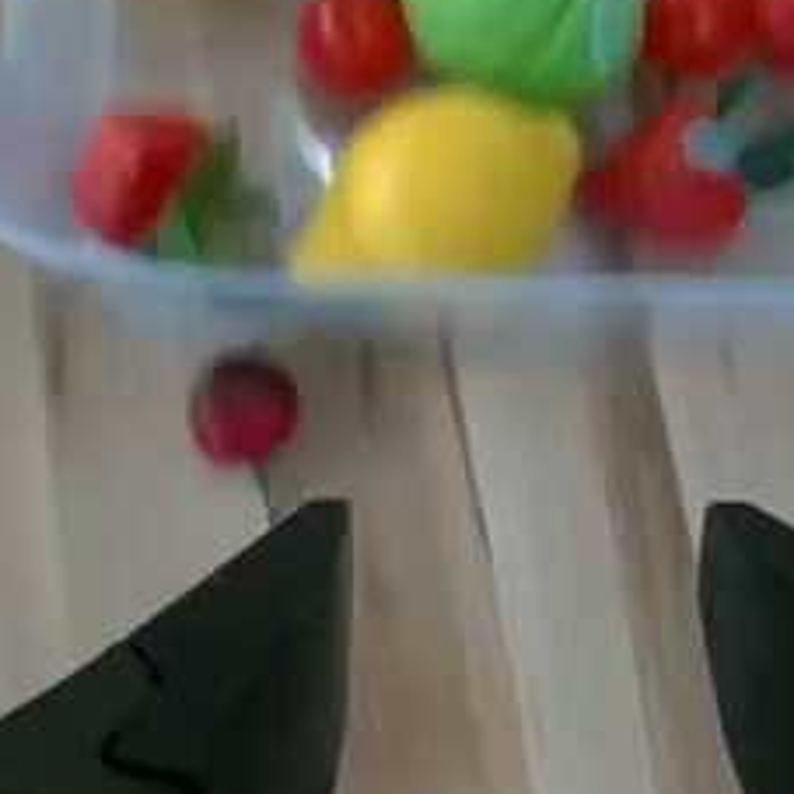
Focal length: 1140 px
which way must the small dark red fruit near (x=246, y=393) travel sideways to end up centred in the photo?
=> Right
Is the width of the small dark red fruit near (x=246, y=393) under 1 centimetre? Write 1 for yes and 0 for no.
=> 0
